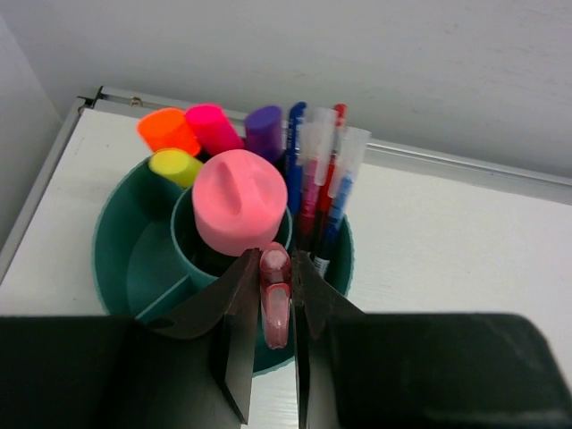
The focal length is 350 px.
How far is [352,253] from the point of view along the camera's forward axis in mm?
203

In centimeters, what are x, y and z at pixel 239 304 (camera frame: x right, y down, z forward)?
(-1.3, 2.3, 8.9)

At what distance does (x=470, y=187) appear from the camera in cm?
37.9

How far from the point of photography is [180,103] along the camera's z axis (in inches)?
14.91

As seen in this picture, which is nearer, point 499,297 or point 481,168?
point 499,297

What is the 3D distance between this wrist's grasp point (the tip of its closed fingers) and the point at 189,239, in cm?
5.6

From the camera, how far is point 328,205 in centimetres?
20.3

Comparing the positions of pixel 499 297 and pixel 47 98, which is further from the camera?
pixel 47 98

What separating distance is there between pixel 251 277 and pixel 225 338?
4.5 centimetres

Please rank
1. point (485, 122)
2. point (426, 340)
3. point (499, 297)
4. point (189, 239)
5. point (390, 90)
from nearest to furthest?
point (426, 340) → point (189, 239) → point (499, 297) → point (390, 90) → point (485, 122)

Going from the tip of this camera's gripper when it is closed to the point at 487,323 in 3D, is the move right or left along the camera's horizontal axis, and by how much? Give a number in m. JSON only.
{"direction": "right", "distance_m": 0.026}

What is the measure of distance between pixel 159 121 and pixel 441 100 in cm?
30.8

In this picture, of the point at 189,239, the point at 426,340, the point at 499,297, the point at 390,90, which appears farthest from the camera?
the point at 390,90

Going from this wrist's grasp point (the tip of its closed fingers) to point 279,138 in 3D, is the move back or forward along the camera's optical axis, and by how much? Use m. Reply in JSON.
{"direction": "forward", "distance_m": 0.055}

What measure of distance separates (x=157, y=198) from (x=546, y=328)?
14.10 inches

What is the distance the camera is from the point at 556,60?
0.322 metres

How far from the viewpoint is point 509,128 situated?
400 millimetres

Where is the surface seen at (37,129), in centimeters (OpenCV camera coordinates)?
(-29.8, -10.1, 40.9)

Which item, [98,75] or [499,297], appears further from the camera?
[98,75]

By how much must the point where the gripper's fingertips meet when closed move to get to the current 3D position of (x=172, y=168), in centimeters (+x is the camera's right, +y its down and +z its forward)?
(-5.4, -4.3, 3.3)

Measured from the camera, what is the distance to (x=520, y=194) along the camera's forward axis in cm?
40.1

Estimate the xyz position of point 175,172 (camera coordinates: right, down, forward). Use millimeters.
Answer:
(-59, -22, 182)

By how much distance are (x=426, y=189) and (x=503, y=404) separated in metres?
0.363

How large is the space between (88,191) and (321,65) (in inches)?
9.78

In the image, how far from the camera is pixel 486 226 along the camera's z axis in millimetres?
360

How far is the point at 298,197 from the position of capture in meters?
0.205

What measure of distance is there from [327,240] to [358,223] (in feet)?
0.425
